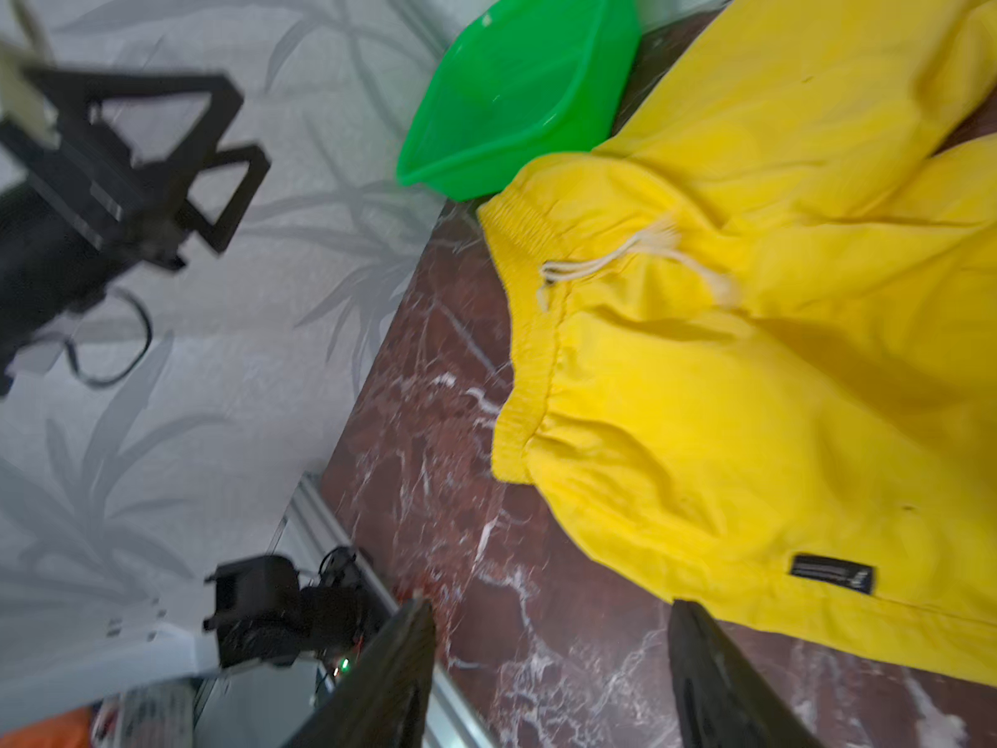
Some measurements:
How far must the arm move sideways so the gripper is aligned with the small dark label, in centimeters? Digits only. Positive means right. 15.8
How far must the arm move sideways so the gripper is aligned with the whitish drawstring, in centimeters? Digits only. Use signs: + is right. 8.2
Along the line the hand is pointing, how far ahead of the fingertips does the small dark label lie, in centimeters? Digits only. 9.4
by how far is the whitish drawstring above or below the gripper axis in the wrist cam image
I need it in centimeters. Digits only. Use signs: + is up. 2.8
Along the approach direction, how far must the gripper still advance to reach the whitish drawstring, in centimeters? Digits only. 28.8
